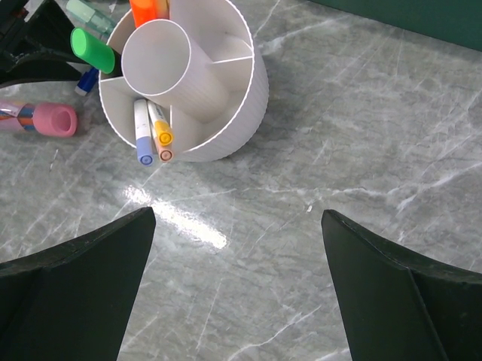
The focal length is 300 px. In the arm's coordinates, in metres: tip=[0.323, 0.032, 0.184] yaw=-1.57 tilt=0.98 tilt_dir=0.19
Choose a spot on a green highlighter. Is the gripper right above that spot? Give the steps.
Green highlighter: at (94, 52)
Going straight down, the gripper lands at: (286, 208)
Offset right in the picture ≈ -0.136 m
Offset up in the picture ≈ 0.127 m
Picture right, in the arm's axes = (cos(yaw), sin(yaw)) = (cos(-1.57), sin(-1.57)) = (0.001, -1.000)
Picture up, in the arm's axes = (-sin(yaw), cos(yaw)) = (1.000, 0.001)
Move = offset right × picture right + offset up × picture up = -0.136 × (0.001, -1.000) + 0.127 × (1.000, 0.001) = (0.127, 0.136) m
Goal = tip + move = (0.323, 0.032) + (0.127, 0.136) = (0.450, 0.168) m
Length of the move = √(0.127² + 0.136²) = 0.186 m
Lined up (within 0.02 m)? 0.186 ≥ 0.02, so no
